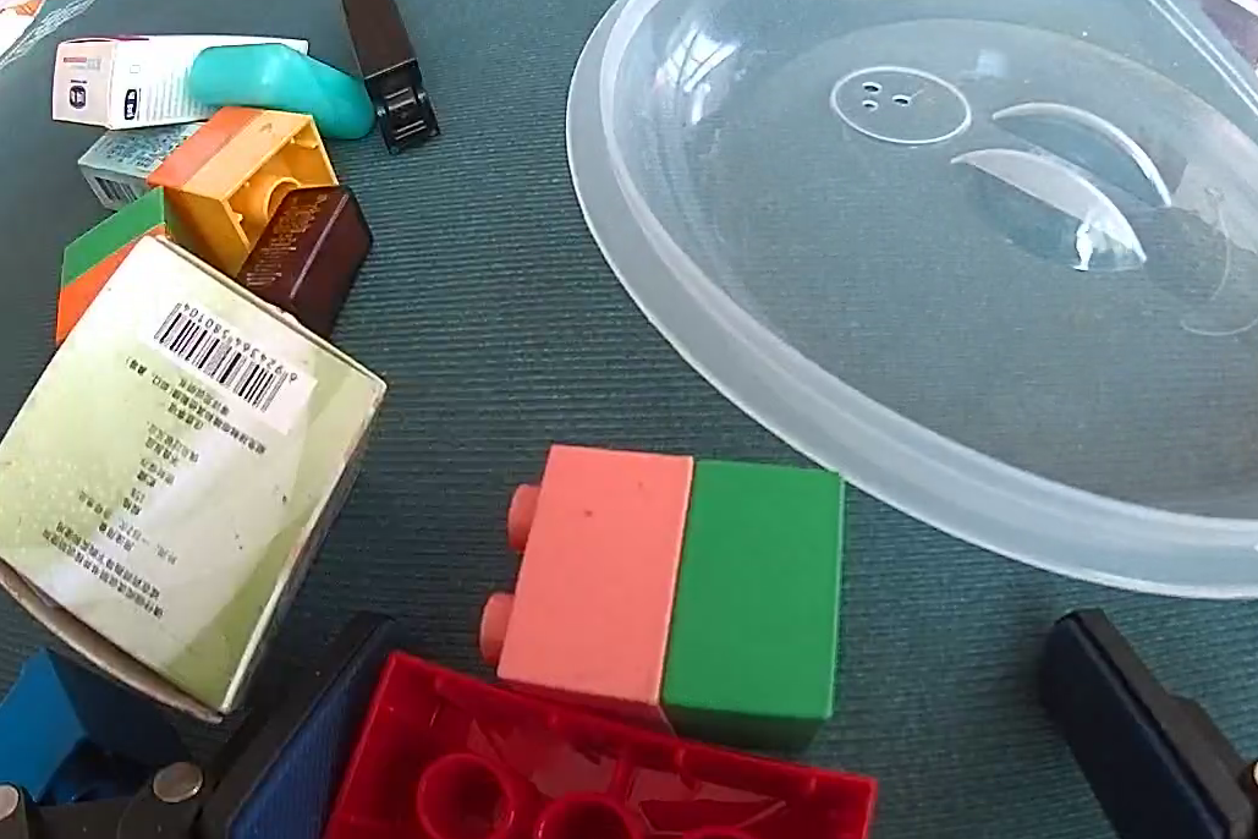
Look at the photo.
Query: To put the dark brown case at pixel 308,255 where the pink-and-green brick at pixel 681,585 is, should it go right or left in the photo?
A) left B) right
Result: B) right
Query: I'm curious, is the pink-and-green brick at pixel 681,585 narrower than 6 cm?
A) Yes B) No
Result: A) Yes
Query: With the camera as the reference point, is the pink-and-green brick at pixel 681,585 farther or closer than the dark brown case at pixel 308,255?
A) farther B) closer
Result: B) closer
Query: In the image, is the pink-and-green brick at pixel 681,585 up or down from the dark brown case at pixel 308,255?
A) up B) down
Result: B) down
